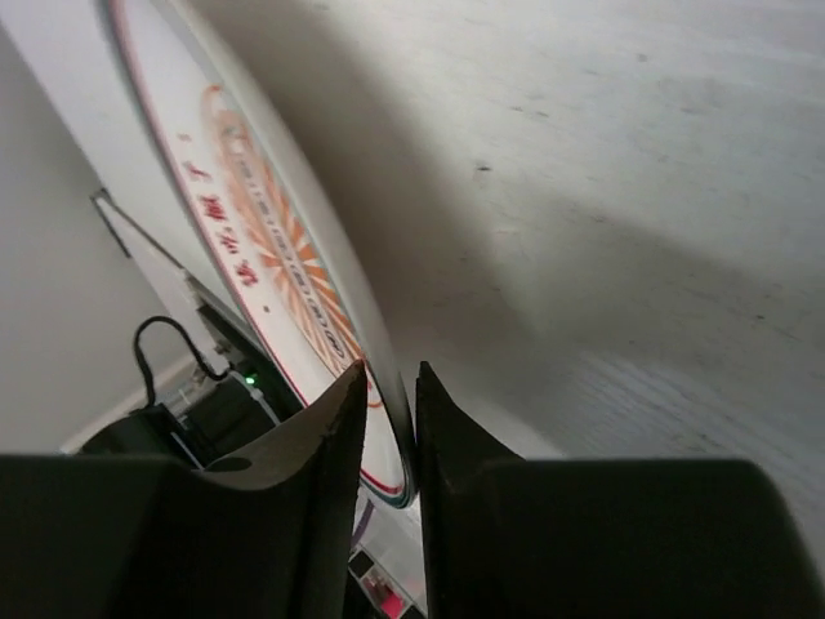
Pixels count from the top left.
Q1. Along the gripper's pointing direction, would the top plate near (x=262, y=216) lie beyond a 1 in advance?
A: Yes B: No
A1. A

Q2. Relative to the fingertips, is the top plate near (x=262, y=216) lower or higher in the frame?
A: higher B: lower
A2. A

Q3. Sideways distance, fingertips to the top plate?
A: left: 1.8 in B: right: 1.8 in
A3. A

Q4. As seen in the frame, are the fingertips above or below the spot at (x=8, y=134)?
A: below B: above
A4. A

